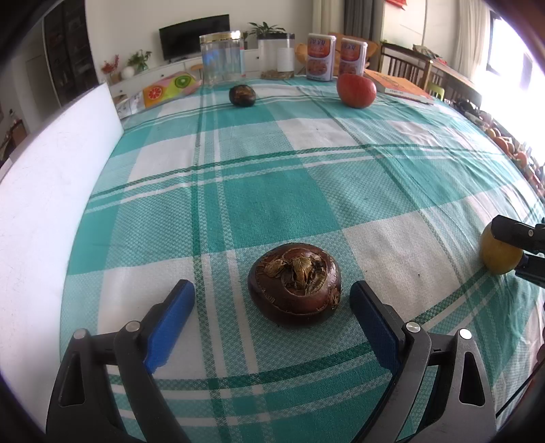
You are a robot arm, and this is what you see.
1. checking depth order, the surface at column 405, row 314 or the surface at column 144, row 64 nearer the camera? Reply in plain English.
When the surface at column 405, row 314 and the surface at column 144, row 64 are compared by distance to the camera, the closer is the surface at column 405, row 314.
2. Is the surface at column 313, row 217 less than 9 cm out from the lens?
no
3. what's the real distance the surface at column 177, row 233 to the surface at column 144, row 64
Reply in plain English.
In the real scene, the surface at column 177, row 233 and the surface at column 144, row 64 are separated by 295.5 cm, point to point.
4. I need to know which of the surface at column 177, row 233 and the surface at column 227, row 181 is farther from the camera. Reply in plain English.
As for the surface at column 177, row 233 and the surface at column 227, row 181, the farther away is the surface at column 227, row 181.
